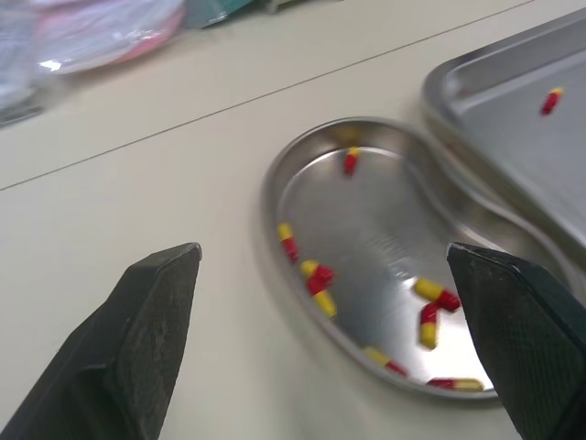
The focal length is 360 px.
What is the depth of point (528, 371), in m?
0.068
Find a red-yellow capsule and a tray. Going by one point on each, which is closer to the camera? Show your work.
Red-yellow capsule: pixel (371, 352), depth: about 16.5 cm
Tray: pixel (381, 225), depth: about 20.9 cm
Depths: 16.5 < 20.9
Closer: red-yellow capsule
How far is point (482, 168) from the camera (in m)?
0.211
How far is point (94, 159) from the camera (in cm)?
27.9
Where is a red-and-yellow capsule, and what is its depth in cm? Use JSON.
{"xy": [430, 291], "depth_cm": 18.1}
